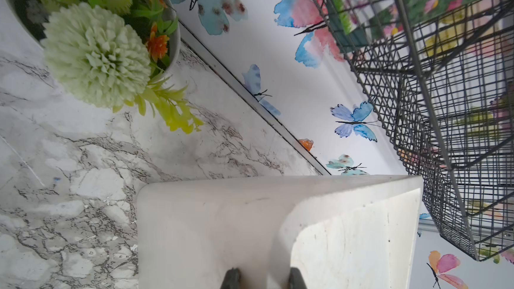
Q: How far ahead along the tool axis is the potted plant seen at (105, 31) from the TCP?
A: around 9.5 centimeters
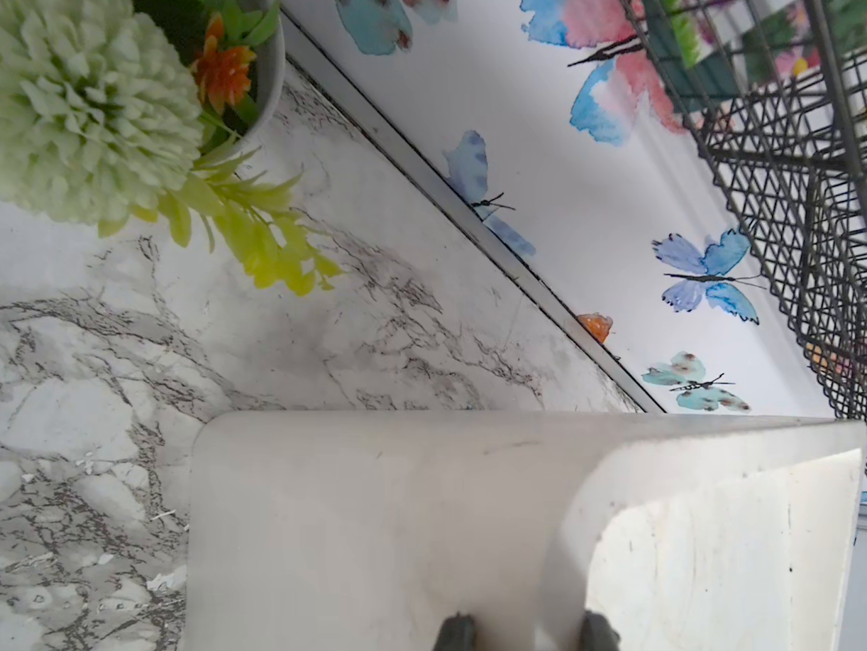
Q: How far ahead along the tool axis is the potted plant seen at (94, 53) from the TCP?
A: around 8.4 centimeters
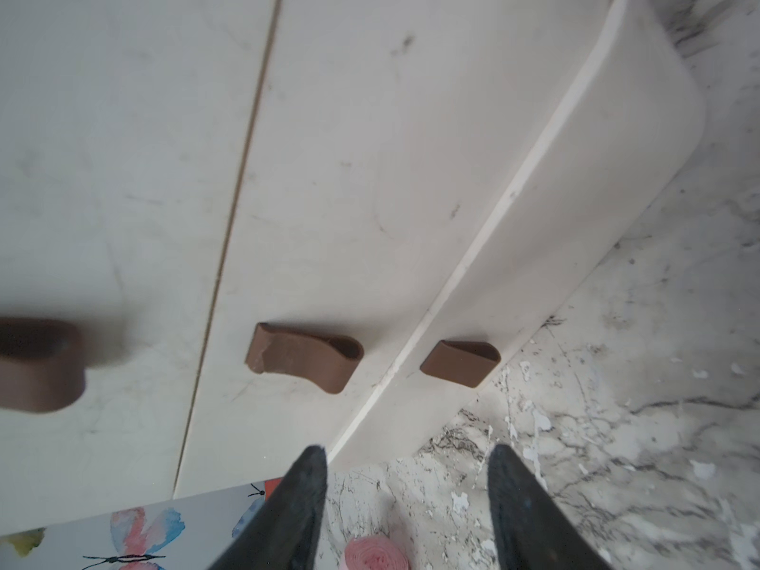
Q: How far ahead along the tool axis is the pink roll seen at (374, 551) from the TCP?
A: around 6.6 centimeters
